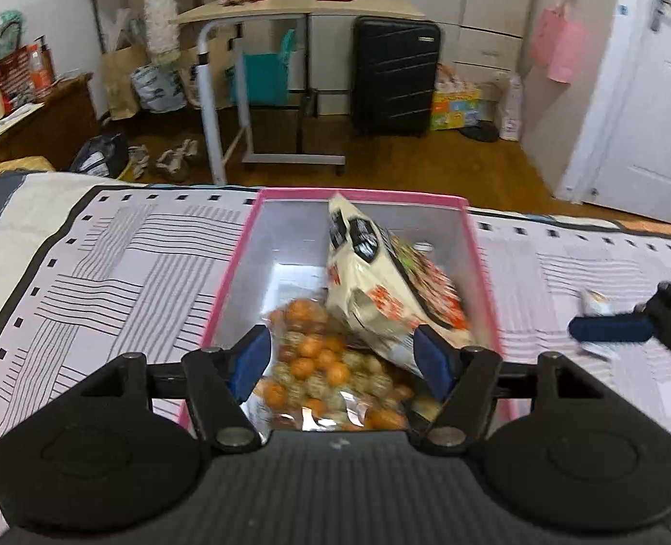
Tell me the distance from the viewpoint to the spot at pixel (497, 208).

123.1 cm

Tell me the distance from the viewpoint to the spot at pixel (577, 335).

18.4 cm

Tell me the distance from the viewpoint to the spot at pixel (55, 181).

54.4 cm

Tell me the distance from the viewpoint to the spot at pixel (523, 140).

152.9 cm

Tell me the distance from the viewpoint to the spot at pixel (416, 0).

121.6 cm

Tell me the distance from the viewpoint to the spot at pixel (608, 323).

16.6 cm

